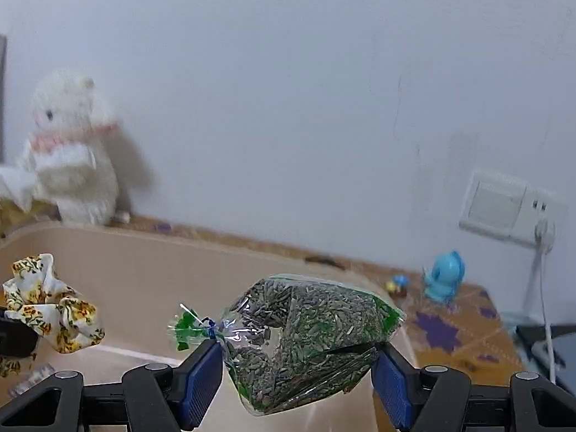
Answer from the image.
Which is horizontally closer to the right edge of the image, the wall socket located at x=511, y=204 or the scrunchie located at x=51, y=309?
the wall socket

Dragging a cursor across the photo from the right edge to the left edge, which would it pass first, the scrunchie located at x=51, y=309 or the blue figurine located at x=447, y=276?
the blue figurine

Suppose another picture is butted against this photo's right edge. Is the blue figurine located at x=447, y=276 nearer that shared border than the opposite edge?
yes

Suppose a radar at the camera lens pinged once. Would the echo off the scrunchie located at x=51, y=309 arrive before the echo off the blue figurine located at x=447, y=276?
yes

